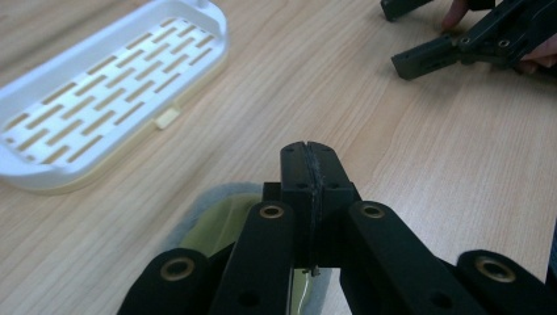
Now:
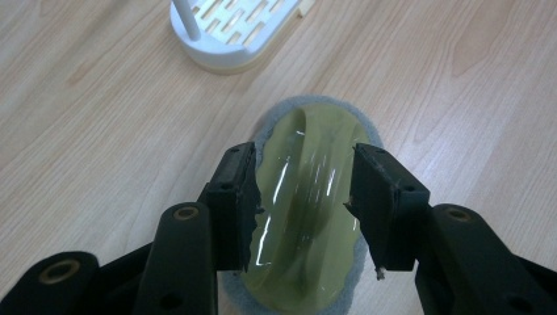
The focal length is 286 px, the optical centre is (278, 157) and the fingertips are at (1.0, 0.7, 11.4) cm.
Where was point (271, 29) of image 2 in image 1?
[105, 145]
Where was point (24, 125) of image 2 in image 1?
out of view
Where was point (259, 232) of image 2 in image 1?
out of view
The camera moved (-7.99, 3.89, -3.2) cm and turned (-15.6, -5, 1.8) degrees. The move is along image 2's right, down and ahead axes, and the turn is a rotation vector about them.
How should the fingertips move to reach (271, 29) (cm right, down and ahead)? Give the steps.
Match in image 1: (105, 145)
Lens distortion: small
Corrected for the turn = (105, 145) rotated by (15.6, 5, -1.8) degrees = (129, 72)
Shift in x = 129 - 271 = -142 px
Pixels from centre = 129 - 278 = -149 px
Depth = (focal length * move right - pixels from centre * move ahead) / shift = (286 * (-7.99) - (-149) * (-3.2)) / (-142) = (-2285.14 - 476.8) / (-142) = -2761.94 / (-142) = 19.5 cm
Right of the camera = (x - centre x) * depth / focal length = (271 - 278) * 19.5 / 286 = -0.5 cm
Down from the camera = (y - centre y) * depth / focal length = (29 - 157) * 19.5 / 286 = -8.7 cm
Offset = (right, down, depth) - fingertips = (-0.5, -8.7, 19.5) - (1.0, 0.7, 11.4) = (-1.5, -9.4, 8.1) cm
If I closed now, would that point be between the fingertips? no
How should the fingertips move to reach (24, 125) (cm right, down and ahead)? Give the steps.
Match in image 1: out of view, so can't triangulate
Depth by eye: about 19.8 cm
Right of the camera: about -17.8 cm
Down from the camera: about -2.3 cm
Offset = (right, down, depth) - fingertips = (-17.8, -2.3, 19.8) - (1.0, 0.7, 11.4) = (-18.8, -3.0, 8.4) cm
If I closed now, would that point be between the fingertips? no
